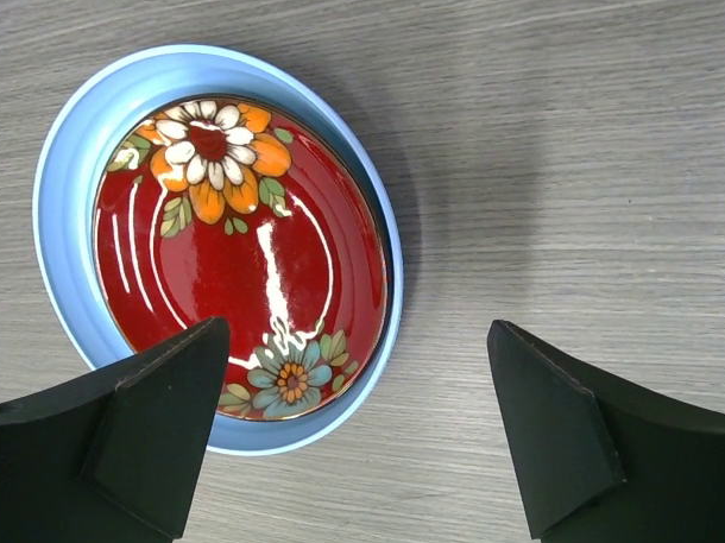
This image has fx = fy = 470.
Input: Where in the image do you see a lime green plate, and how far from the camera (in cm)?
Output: Lime green plate not visible
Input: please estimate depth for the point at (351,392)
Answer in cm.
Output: 21.5cm
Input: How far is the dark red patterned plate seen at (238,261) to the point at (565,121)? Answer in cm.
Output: 15.7cm
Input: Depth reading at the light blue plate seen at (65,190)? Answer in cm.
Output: 23.7cm
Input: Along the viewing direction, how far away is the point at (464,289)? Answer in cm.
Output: 21.2cm
